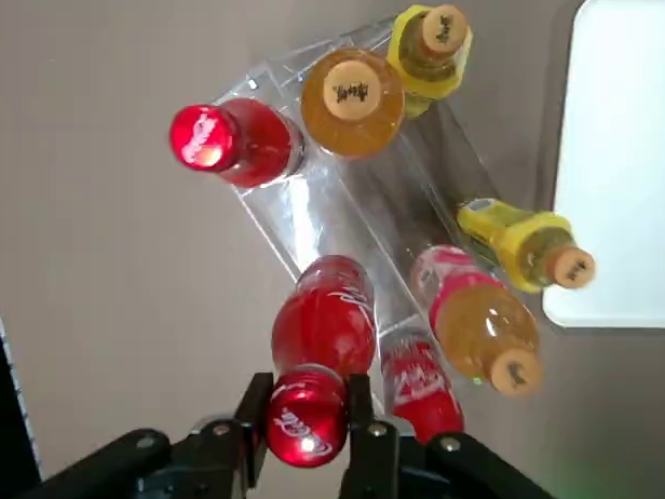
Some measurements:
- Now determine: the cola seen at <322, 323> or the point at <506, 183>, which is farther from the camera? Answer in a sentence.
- Of the cola seen at <322, 323> and the point at <506, 183>, the camera is farther from the point at <506, 183>.
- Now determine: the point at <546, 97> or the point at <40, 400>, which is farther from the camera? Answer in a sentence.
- Of the point at <546, 97> and the point at <40, 400>, the camera is farther from the point at <40, 400>.
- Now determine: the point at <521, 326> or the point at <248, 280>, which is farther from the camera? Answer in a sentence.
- Of the point at <521, 326> and the point at <248, 280>, the camera is farther from the point at <248, 280>.
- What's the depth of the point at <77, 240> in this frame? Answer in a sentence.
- The point at <77, 240> sits 54.2 cm from the camera.
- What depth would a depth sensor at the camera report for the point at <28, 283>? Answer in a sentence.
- The point at <28, 283> sits 55.8 cm from the camera.
